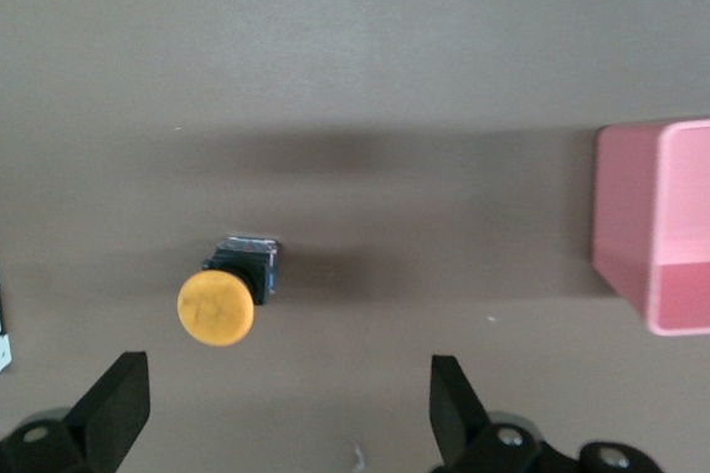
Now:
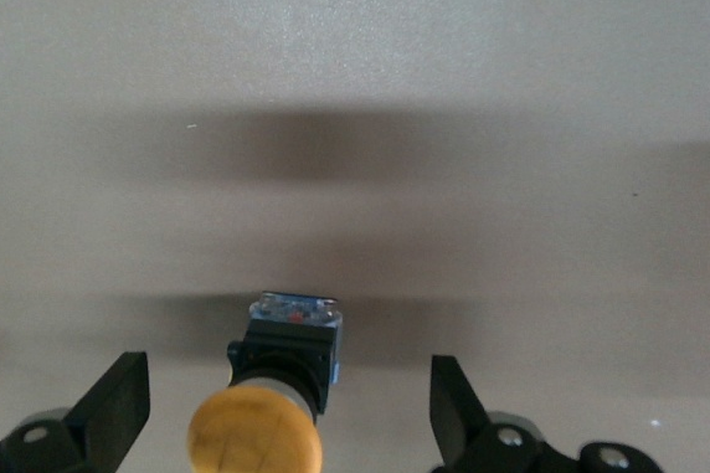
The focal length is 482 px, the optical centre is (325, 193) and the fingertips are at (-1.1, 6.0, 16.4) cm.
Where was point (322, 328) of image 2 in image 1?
[262, 253]
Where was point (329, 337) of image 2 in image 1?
[266, 257]
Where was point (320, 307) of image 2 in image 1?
[264, 244]
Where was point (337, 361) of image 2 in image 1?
[271, 273]
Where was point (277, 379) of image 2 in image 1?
[229, 272]
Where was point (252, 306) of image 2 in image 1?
[219, 243]
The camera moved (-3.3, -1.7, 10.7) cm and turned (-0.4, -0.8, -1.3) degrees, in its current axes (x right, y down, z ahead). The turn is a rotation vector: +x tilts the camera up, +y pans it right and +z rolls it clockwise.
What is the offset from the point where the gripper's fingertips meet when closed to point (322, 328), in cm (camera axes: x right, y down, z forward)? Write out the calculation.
Match in image 1: (262, 253)
Lens distortion: small
Corrected for the turn = (262, 253) rotated by (0.4, 0.8, 1.3) degrees = (268, 248)
Disparity in y = 248 - 328 = -80 px
Pixels from centre = 248 - 193 = 55 px
Depth = (focal length × move down - pixels from centre × move ahead) / disparity = (482 × (-1.7) - 55 × 10.7) / (-80) = (-819.4 - 588.5) / (-80) = -1407.9 / (-80) = 17.6 cm
Right of the camera = (x - centre x) × depth / focal length = (322 - 325) × 17.6 / 482 = -0.1 cm
Down from the camera = (y - centre y) × depth / focal length = (328 - 193) × 17.6 / 482 = 4.9 cm
Offset = (right, down, depth) - fingertips = (-0.1, 4.9, 17.6) - (-1.1, 6.0, 16.4) = (1.0, -1.1, 1.2) cm
Would closing now pinch that exact spot? maybe
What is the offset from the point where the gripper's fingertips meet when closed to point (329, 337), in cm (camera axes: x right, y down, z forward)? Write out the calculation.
Match in image 1: (266, 257)
Lens distortion: small
Corrected for the turn = (266, 257) rotated by (0.4, 0.8, 1.3) degrees = (271, 252)
Disparity in y = 252 - 337 = -85 px
Pixels from centre = 252 - 193 = 59 px
Depth = (focal length × move down - pixels from centre × move ahead) / disparity = (482 × (-1.7) - 59 × 10.7) / (-85) = (-819.4 - 631.3) / (-85) = -1450.7 / (-85) = 17.1 cm
Right of the camera = (x - centre x) × depth / focal length = (329 - 325) × 17.1 / 482 = 0.1 cm
Down from the camera = (y - centre y) × depth / focal length = (337 - 193) × 17.1 / 482 = 5.1 cm
Offset = (right, down, depth) - fingertips = (0.1, 5.1, 17.1) - (-1.1, 6.0, 16.4) = (1.2, -0.9, 0.7) cm
Would closing now pinch that exact spot? maybe
